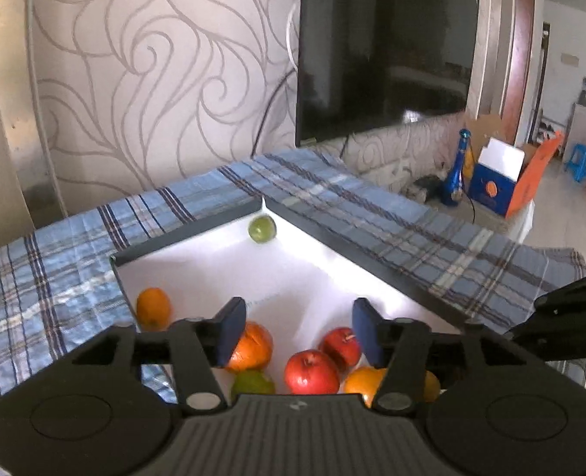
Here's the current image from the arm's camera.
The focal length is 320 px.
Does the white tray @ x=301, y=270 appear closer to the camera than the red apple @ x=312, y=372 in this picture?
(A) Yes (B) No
B

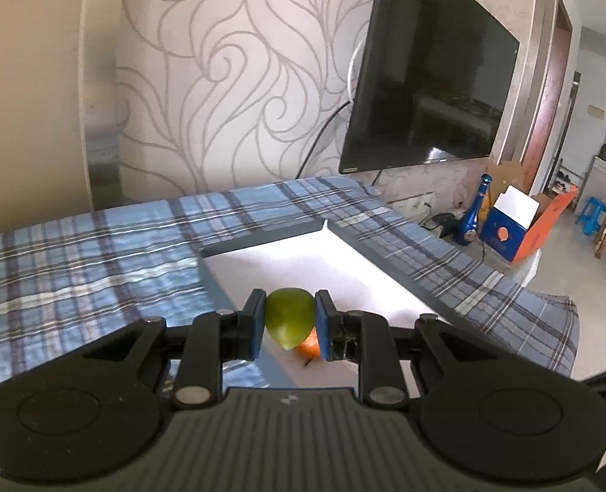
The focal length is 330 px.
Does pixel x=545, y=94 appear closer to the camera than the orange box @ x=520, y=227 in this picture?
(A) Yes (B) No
B

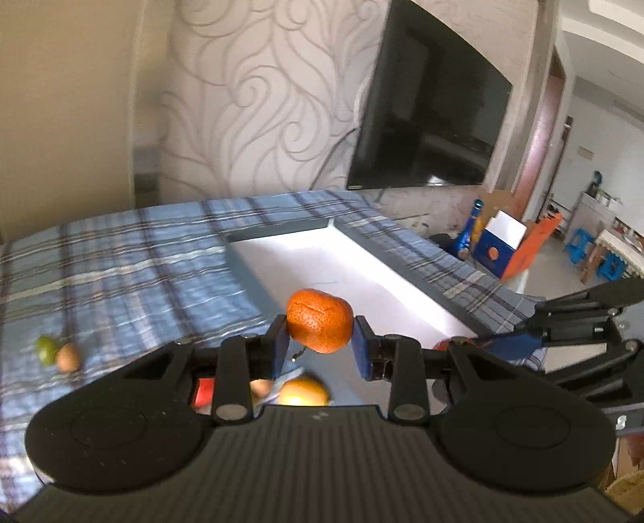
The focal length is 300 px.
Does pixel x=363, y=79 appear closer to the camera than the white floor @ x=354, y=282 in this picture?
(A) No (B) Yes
A

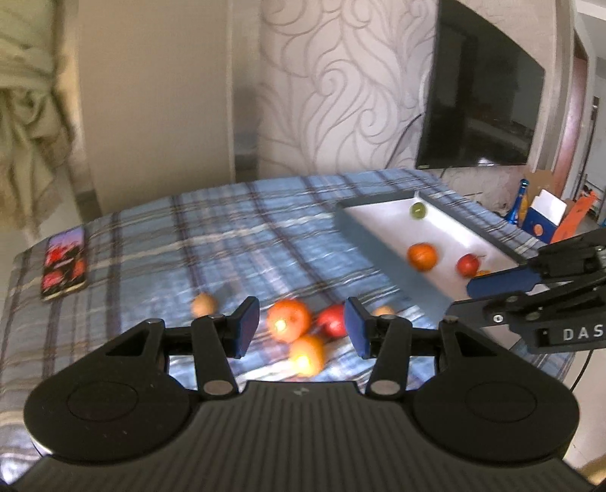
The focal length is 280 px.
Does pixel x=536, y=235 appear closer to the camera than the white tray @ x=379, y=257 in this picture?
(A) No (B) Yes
A

